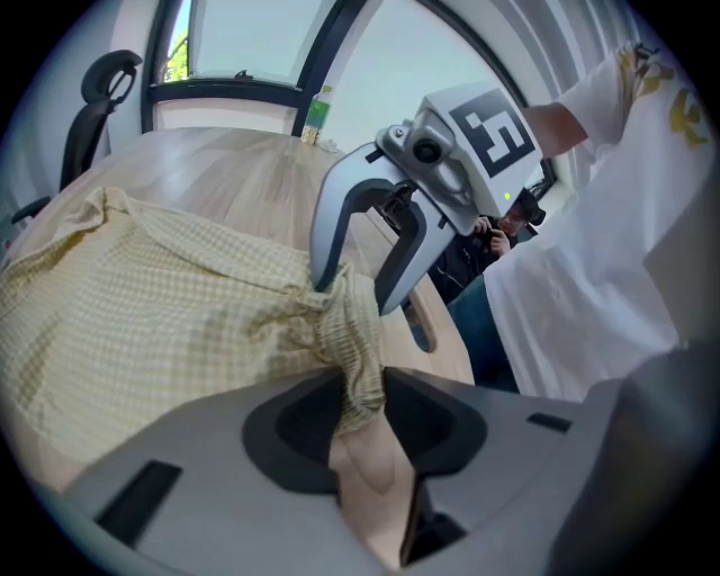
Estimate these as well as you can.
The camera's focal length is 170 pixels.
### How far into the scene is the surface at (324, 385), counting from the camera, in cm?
Maybe 8 centimeters.

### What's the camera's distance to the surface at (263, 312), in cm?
I'd estimate 11 centimeters.

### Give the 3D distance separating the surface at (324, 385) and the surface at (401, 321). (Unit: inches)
Around 4 inches, point to point.

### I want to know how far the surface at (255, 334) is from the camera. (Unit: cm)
About 10 centimeters from the camera.

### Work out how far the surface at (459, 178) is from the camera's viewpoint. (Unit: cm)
It's 10 centimeters away.

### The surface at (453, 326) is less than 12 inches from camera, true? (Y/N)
Y

